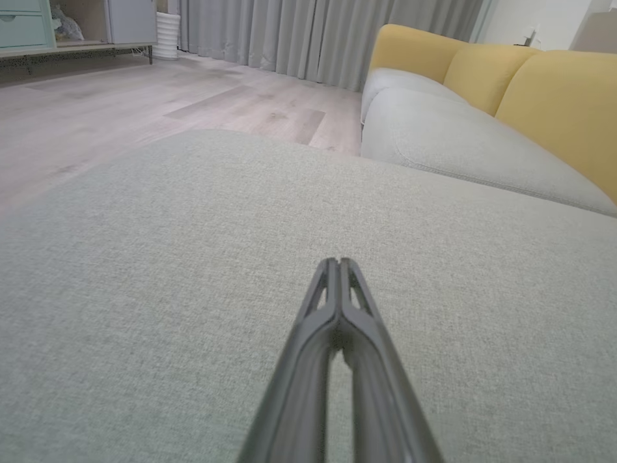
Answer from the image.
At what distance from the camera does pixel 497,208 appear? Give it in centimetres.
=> Close to 36.4 centimetres.
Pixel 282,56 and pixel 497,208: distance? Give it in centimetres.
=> The distance is about 369.4 centimetres.
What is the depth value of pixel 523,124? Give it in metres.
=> I'd estimate 1.226 metres.
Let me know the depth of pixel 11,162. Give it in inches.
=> Depth: 41.1 inches.
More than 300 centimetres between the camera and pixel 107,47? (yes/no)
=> No.
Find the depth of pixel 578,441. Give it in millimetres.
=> 151 millimetres.
